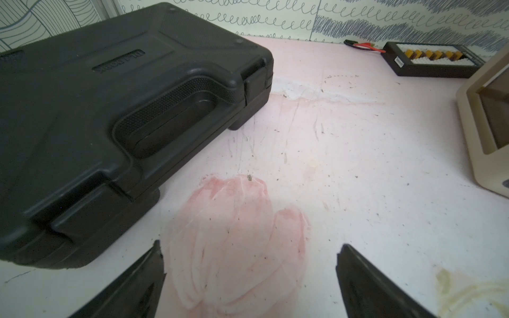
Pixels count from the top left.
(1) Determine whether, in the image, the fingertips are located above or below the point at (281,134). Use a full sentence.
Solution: The fingertips appear below the point at (281,134) in the image.
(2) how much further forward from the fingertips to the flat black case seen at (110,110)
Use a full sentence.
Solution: Looking down the gripper's axis, the fingertips are behind the flat black case seen at (110,110) by 6.4 cm.
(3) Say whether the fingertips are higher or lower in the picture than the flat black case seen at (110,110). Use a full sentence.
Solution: In the picture, the fingertips appear lower than the flat black case seen at (110,110).
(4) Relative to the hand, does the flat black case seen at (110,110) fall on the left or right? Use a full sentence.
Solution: From the hand's current position, the flat black case seen at (110,110) is to the left.
